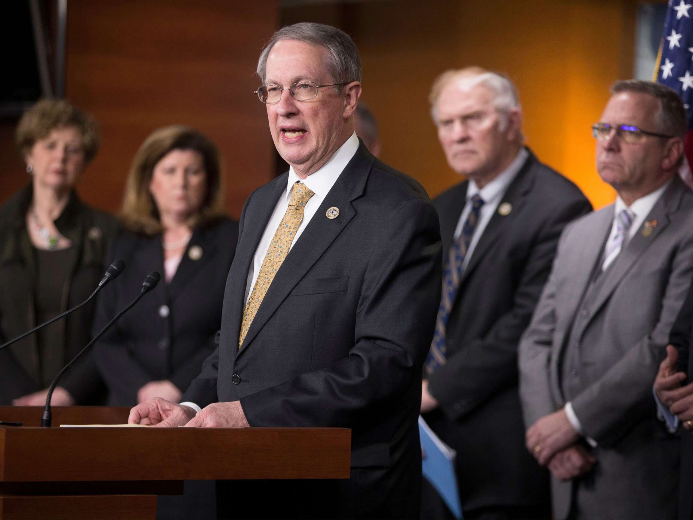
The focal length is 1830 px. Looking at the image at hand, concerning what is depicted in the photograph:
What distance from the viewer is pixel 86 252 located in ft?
25.9

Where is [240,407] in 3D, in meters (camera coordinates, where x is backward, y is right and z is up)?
(-3.62, -0.21, -0.29)

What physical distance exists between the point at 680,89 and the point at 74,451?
4036 mm

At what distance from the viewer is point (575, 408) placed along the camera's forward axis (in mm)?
5991

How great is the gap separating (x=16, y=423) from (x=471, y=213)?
12.7 ft

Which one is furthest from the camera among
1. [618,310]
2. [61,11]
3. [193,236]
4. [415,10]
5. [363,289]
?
[415,10]

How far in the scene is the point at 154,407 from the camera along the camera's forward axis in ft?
12.5

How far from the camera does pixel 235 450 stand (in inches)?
124

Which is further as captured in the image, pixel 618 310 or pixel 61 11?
pixel 61 11

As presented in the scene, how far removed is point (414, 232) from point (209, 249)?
11.8 feet

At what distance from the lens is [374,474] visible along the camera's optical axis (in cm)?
390

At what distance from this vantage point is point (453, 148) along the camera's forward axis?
24.4 feet

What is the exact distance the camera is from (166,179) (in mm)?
7486

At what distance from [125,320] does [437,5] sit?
599cm

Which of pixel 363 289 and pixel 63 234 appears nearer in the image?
pixel 363 289

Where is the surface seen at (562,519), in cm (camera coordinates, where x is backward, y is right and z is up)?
(-617, 73, -87)

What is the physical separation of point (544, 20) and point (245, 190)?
2400 millimetres

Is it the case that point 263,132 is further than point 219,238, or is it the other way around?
point 263,132

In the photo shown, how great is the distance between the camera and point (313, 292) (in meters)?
3.87

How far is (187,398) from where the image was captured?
13.7 ft

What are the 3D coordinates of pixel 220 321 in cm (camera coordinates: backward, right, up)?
(-724, -50, -24)

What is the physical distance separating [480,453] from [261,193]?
2.52 meters

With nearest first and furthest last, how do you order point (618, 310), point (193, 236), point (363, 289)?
point (363, 289)
point (618, 310)
point (193, 236)
